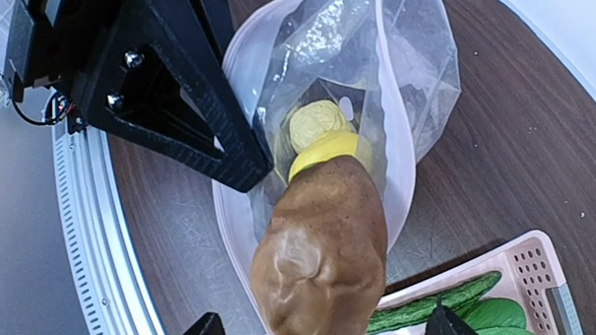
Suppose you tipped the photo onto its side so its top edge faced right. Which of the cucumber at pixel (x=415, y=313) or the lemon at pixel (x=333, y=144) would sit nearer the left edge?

the cucumber

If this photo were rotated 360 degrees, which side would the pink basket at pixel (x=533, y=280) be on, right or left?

right

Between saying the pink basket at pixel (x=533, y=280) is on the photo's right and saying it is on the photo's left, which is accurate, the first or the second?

the first

